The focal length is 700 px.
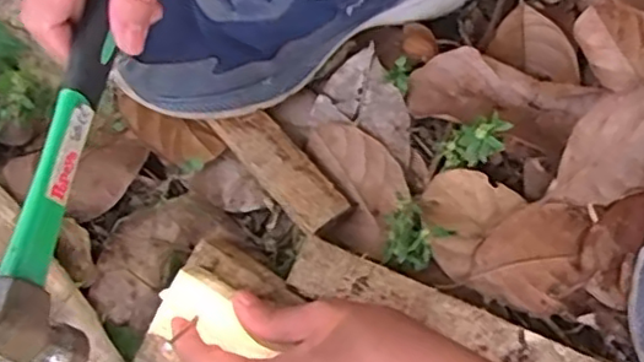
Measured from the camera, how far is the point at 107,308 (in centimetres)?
44.3

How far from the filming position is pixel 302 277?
0.427 metres

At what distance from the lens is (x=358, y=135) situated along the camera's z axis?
48.1 cm

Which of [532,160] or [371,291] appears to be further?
[532,160]

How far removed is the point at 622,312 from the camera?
1.463 ft

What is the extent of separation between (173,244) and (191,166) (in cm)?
5.4

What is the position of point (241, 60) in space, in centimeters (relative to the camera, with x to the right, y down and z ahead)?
(-5.2, -7.7, 44.9)

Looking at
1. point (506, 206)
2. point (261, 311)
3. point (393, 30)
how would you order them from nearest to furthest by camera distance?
1. point (261, 311)
2. point (506, 206)
3. point (393, 30)

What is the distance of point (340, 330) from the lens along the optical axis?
338 mm

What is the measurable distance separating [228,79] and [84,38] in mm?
129

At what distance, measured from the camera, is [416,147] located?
482mm

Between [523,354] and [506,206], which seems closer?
[523,354]

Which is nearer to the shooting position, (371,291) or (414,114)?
(371,291)

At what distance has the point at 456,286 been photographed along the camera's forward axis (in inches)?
17.25

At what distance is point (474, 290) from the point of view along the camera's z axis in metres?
0.440

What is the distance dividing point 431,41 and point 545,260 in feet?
0.552

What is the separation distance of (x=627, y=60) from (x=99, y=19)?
1.054 ft

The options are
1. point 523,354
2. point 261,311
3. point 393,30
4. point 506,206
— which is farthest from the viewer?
point 393,30

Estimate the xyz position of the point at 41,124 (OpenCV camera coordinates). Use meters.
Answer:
(-0.193, -0.039, 0.475)

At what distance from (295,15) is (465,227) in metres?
0.173

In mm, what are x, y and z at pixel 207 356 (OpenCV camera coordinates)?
(-59, 90, 358)

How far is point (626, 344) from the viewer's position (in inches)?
17.32

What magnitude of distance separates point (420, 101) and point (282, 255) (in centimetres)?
14.1
